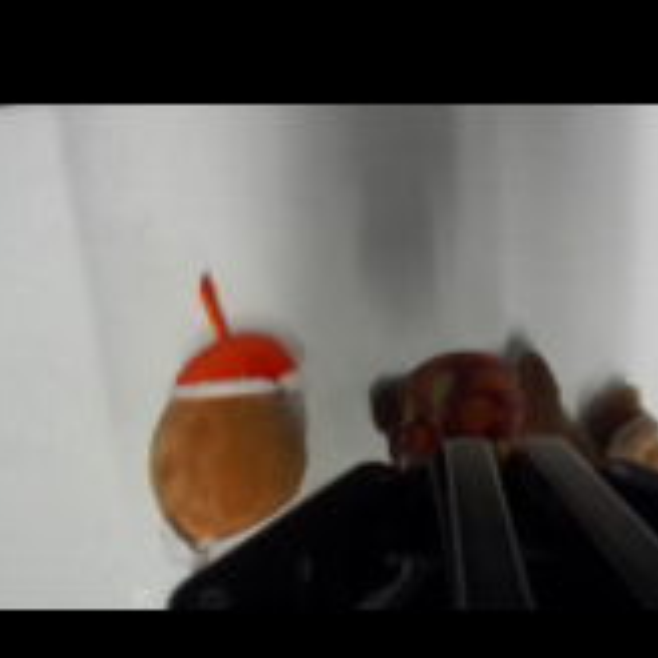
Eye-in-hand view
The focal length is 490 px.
Judging by depth only, is point x=10, y=411 nearer to the viewer than the brown plush toy at pixel x=623, y=431? Answer yes or no. No.
Would you say point x=154, y=142 is behind point x=186, y=439, depth-wise, from the camera's view? Answer yes or no. Yes.
Range to point x=583, y=214 in cm? Answer in a sentence. From where the picture was taken, point x=583, y=214 is about 32.8 centimeters away.
What is the distance between the camera and point x=222, y=170 in cm? Answer in a sentence. Along the camera's viewing axis, point x=222, y=170 is 33.6 centimeters out.
At what distance from the camera does point x=250, y=178 appear in cm? Answer in a sentence. The z-distance from the camera to point x=250, y=178 is 33.6 centimeters.
Estimate how far from the lens point x=298, y=254 is. (Unit: cm) Answer in a sentence. The range from the camera to point x=298, y=254 is 34.0 centimeters.
